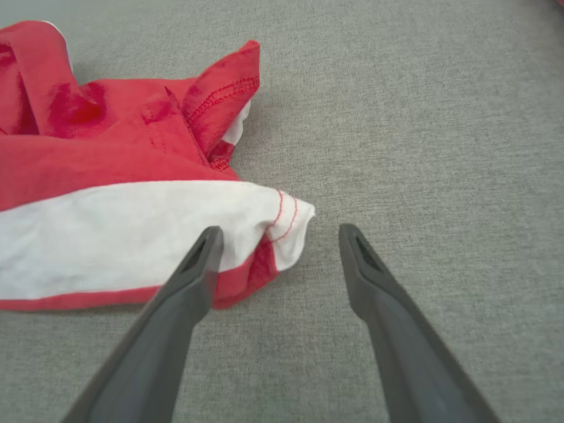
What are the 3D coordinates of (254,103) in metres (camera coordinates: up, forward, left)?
(0.065, 0.175, 0.017)

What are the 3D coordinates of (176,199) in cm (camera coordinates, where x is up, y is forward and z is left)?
(0.4, 10.4, 3.8)

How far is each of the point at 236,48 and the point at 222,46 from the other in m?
0.012

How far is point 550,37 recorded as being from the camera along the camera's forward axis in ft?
0.564

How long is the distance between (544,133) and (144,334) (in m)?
0.188

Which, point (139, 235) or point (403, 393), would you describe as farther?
point (139, 235)

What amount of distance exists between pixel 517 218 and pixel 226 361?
5.37 inches

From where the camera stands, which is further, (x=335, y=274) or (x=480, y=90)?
(x=480, y=90)

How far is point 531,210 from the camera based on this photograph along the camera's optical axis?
126 mm

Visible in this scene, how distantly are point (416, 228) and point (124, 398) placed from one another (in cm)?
12.0

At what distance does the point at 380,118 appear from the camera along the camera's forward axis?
157 mm

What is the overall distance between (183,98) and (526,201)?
16.1 centimetres

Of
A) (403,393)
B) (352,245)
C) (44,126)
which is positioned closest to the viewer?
(403,393)

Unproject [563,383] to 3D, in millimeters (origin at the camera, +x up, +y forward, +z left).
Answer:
(-61, 101, -100)

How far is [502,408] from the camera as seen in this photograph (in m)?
0.101

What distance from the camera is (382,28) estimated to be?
19.5 centimetres

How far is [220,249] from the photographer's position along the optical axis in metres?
0.097

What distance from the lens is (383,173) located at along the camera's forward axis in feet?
0.467

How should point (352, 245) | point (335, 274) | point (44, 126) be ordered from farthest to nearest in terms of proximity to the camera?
point (44, 126)
point (335, 274)
point (352, 245)

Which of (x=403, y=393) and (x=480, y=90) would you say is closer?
(x=403, y=393)

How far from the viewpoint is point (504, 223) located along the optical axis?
0.125m

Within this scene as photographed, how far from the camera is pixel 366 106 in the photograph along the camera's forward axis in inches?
6.40

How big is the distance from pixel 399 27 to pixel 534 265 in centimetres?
16.6
